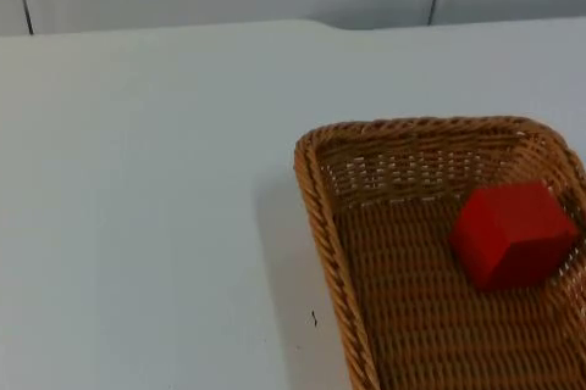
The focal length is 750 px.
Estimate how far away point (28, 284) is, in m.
0.524
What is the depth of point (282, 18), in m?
0.749
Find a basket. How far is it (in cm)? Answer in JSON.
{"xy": [332, 263], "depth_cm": 44.6}
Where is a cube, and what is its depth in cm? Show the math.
Location: (514, 233)
Opposite edges: (478, 189), (543, 281)
Size in the image = √((543 - 478)² + (281 - 189)²) = 113 px
True size ≈ 7.6 cm
Depth = focal length × true size / size in the image = 750 × 7.6 / 113 = 50.4 cm
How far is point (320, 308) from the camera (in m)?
0.507
